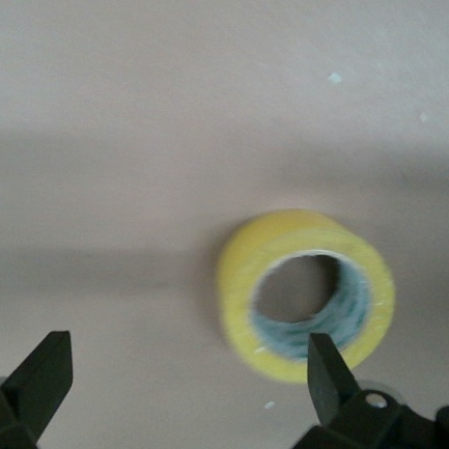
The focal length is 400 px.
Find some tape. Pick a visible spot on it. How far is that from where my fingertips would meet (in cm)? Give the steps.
Where the fingertips would meet: pixel (189, 356), depth ≈ 16.4 cm
Tape: pixel (358, 313), depth ≈ 26.5 cm
Ahead = object depth - fingertip depth = 26.5 - 16.4 = 10.1 cm
Right of the fingertips ≈ 10.5 cm
Down from the fingertips ≈ 1.0 cm
Distance = sqrt(ahead^2 + right^2 + down^2) = sqrt(10.1^2 + 10.5^2 + 1.0^2) = 14.6 cm
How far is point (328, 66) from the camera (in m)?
0.266
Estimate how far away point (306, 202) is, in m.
0.286
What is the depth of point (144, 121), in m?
0.264
